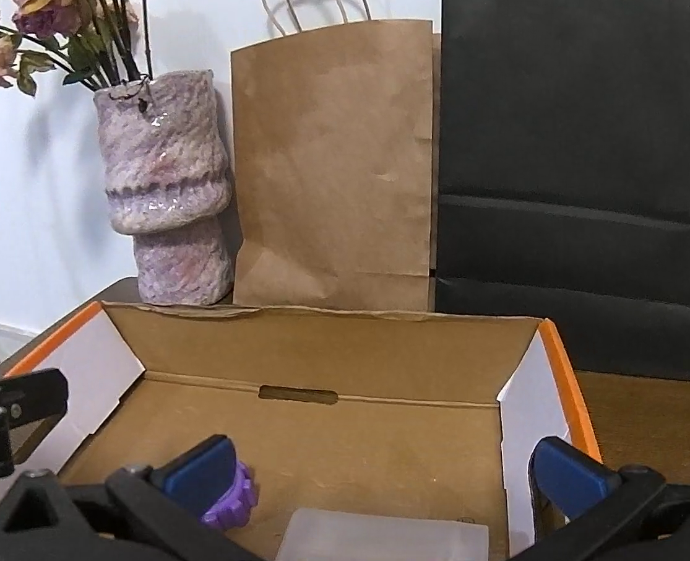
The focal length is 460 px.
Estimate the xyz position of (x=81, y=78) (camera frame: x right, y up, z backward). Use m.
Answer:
(-0.267, 0.208, -0.377)

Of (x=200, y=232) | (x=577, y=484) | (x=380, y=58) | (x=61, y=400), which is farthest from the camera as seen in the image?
(x=200, y=232)

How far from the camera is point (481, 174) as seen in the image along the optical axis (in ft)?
1.009

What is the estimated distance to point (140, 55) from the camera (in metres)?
0.455

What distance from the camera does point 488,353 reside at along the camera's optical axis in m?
0.276

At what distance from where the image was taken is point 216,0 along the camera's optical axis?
0.425 meters

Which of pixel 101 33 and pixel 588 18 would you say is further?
pixel 101 33

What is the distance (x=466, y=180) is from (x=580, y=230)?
88mm

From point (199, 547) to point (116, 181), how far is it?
41.3 centimetres

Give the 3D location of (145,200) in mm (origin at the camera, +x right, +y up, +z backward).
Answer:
(-189, 78, -403)

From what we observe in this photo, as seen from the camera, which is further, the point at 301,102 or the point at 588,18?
the point at 301,102

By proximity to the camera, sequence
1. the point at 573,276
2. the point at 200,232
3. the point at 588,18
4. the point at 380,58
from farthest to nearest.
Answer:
1. the point at 200,232
2. the point at 380,58
3. the point at 573,276
4. the point at 588,18

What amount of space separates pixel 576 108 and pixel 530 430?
0.695ft

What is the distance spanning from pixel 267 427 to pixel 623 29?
1.194 ft

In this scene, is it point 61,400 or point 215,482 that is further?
point 61,400

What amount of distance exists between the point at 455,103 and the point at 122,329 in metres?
0.300

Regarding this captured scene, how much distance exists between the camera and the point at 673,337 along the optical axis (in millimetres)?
287

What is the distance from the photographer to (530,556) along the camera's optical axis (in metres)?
0.055

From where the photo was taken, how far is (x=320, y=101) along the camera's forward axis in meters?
0.375

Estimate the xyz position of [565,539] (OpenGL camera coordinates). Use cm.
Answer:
(3.4, -4.0, -5.8)

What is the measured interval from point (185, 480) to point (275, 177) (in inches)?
13.89

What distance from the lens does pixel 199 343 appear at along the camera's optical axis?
326mm

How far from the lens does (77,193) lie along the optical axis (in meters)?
0.605
